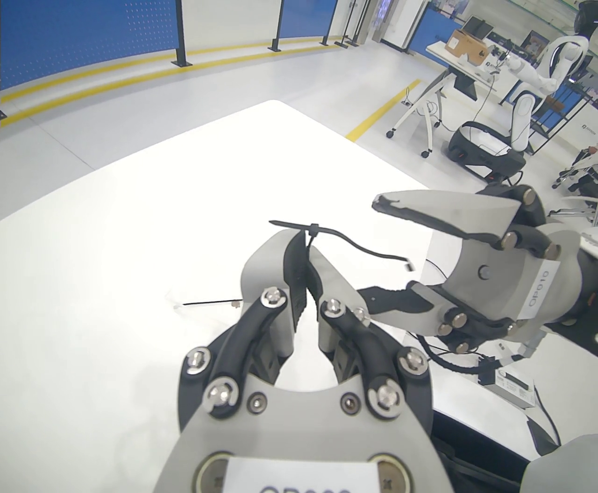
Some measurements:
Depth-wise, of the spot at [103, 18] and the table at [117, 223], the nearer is the table at [117, 223].
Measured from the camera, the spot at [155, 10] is 1527 mm away.
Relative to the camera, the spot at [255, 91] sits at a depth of 2080 mm.
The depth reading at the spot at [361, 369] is 68 mm.
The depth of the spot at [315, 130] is 642 mm.
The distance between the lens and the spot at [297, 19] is 2781 mm.
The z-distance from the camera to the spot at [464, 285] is 129 mm.
